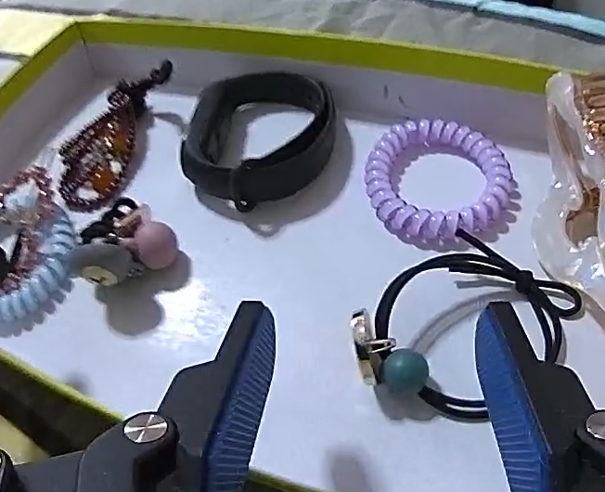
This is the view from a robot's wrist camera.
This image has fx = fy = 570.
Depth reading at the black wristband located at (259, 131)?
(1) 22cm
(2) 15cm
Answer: 1
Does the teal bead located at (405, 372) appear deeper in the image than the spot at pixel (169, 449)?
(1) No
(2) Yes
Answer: 2
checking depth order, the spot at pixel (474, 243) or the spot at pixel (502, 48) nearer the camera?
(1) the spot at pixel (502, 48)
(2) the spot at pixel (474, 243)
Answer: 2
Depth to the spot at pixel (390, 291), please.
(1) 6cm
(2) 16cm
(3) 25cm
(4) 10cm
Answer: 2
